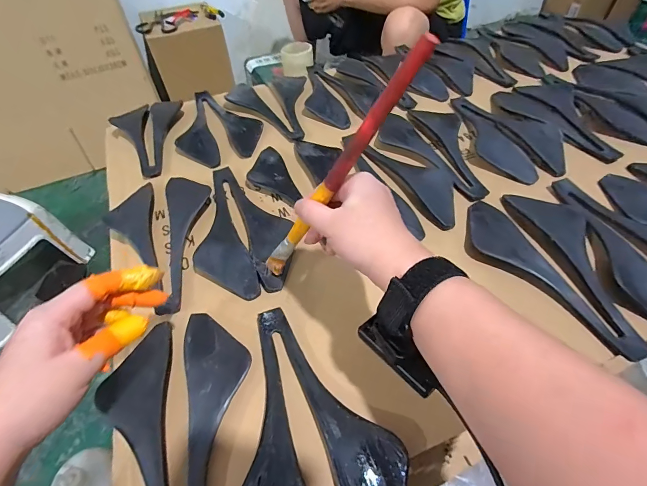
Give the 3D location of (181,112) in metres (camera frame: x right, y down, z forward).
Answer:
(-0.266, -0.244, 0.657)

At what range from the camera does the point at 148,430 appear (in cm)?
30.8

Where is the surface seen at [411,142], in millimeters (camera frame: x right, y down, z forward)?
(134, -153, 533)

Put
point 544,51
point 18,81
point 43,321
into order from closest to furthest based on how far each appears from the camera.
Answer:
1. point 43,321
2. point 544,51
3. point 18,81

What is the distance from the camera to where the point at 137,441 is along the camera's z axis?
0.306 m

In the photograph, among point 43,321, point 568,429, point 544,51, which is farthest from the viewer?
point 544,51

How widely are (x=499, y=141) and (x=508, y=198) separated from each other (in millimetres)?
95

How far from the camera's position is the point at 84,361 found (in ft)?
0.786

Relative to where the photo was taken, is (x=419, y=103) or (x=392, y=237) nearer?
(x=392, y=237)

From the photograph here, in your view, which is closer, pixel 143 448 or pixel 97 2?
pixel 143 448

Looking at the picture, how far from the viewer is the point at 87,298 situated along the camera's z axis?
26.7 centimetres

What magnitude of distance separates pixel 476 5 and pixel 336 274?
6.353 ft

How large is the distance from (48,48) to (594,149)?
1.392 metres

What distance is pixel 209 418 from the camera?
31.3 centimetres

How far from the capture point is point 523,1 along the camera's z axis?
5.734 ft

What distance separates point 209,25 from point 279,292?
111.2cm

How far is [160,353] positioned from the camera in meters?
0.353

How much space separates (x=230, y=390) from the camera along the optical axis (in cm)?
32.7

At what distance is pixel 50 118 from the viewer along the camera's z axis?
3.658 feet

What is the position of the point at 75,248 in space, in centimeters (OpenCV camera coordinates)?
(-69.0, 1.5, 97.6)

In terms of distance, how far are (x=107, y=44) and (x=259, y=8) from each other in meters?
0.597

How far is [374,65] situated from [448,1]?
1.716 ft

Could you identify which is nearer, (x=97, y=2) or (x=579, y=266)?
(x=579, y=266)
